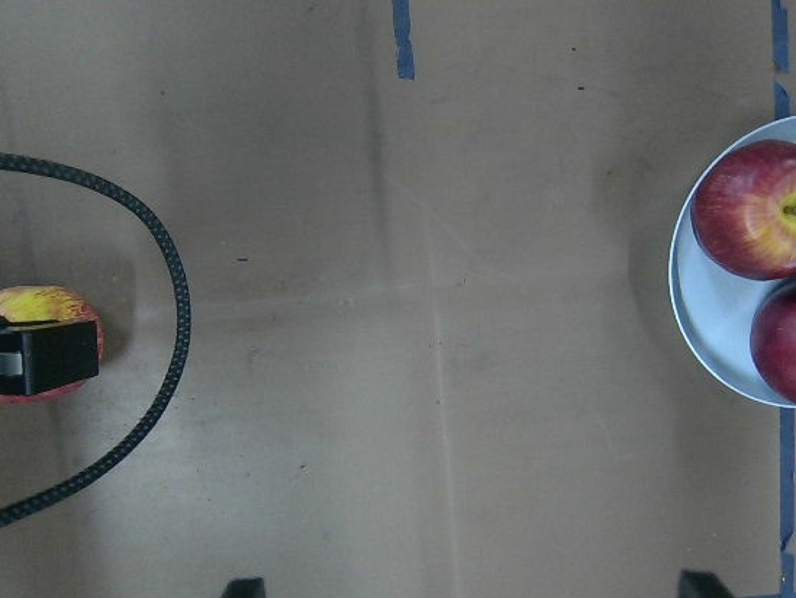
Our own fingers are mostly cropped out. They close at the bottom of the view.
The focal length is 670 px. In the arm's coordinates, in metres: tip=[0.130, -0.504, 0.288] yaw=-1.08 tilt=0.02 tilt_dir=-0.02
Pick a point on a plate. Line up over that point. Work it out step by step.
Plate: at (715, 304)
Going straight down, the gripper lands at: (433, 403)
Gap right in the image ≈ 0.183 m
Gap up in the image ≈ 0.064 m
Image right, in the arm's axes = (cos(yaw), sin(yaw)) = (cos(-1.08), sin(-1.08)) = (0.471, -0.882)
Image up, in the arm's axes = (-sin(yaw), cos(yaw)) = (0.882, 0.471)
Move = gap right × image right + gap up × image up = 0.183 × (0.471, -0.882) + 0.064 × (0.882, 0.471) = (0.143, -0.131) m
Target = tip + move = (0.130, -0.504) + (0.143, -0.131) = (0.273, -0.635) m
Distance to move = √(0.143² + (-0.131)²) = 0.194 m
Already lined up (within 0.02 m)? 0.194 ≥ 0.02, so no
